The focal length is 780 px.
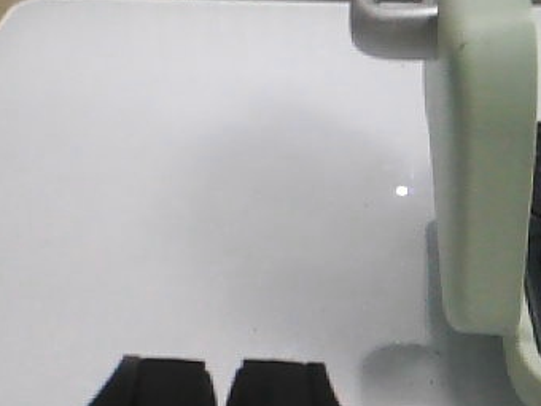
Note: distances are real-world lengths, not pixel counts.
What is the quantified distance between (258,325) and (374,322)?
0.074m

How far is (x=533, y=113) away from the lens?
29.5 cm

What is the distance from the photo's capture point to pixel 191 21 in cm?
83.4

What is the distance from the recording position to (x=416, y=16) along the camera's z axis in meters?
0.334

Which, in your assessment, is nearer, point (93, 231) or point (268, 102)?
point (93, 231)

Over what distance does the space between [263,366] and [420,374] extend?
1.218 ft

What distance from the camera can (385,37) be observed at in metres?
0.343

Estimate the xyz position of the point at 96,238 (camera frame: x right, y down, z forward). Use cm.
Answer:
(-12.6, 2.5, 55.6)

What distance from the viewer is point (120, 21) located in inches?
32.77

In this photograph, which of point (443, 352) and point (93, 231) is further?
point (93, 231)

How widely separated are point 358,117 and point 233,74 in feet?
0.444

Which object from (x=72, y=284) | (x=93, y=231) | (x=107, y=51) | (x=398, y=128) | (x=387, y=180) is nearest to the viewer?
(x=72, y=284)

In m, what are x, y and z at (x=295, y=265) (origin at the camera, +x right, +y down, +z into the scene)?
(0.017, 0.043, 0.538)

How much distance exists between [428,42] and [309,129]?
342 millimetres

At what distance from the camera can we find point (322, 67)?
0.758m

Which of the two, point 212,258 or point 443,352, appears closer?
point 443,352

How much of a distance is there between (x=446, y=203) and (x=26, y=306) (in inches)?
11.48

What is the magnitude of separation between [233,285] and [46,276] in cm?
12.8

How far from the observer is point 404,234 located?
1.857 feet

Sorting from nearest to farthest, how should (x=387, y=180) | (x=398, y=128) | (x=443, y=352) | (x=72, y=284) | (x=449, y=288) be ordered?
1. (x=449, y=288)
2. (x=443, y=352)
3. (x=72, y=284)
4. (x=387, y=180)
5. (x=398, y=128)

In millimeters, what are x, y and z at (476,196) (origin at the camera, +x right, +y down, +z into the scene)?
(81, -2, 315)

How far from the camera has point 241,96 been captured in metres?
0.715

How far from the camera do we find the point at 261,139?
66.0 cm
